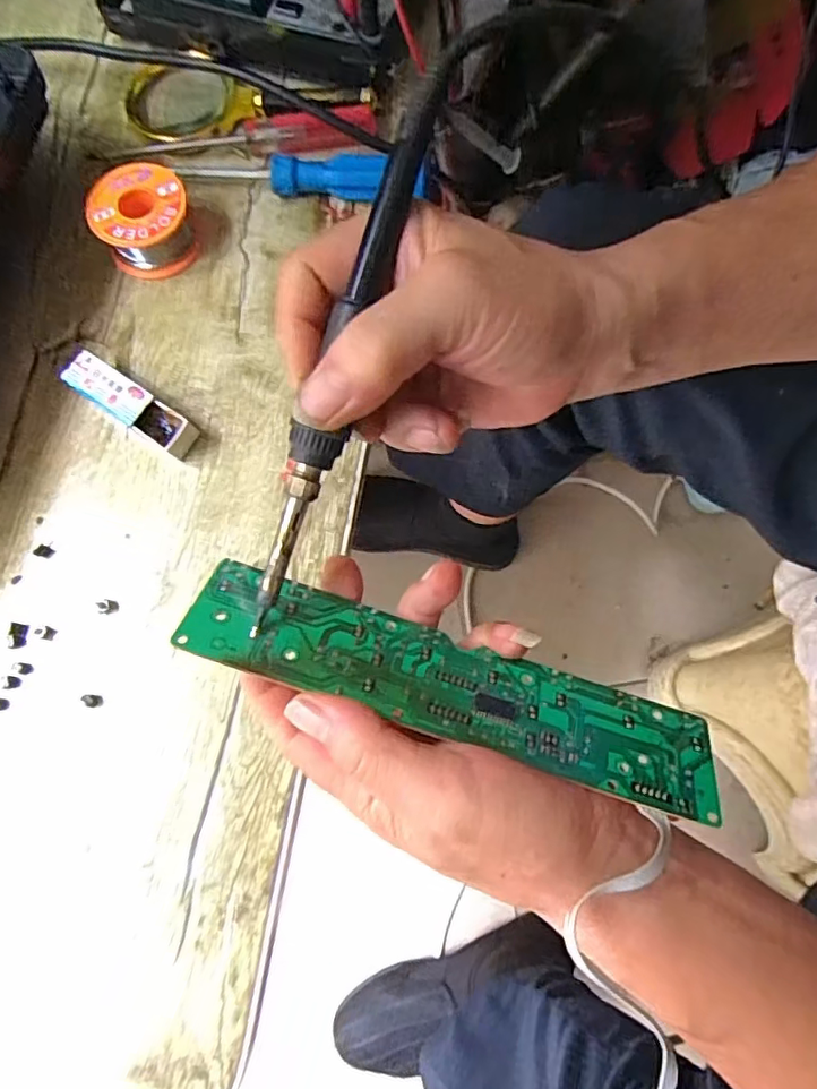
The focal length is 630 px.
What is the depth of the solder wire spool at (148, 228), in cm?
35.8
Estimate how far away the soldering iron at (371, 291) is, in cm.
22.5
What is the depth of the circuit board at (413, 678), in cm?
24.3
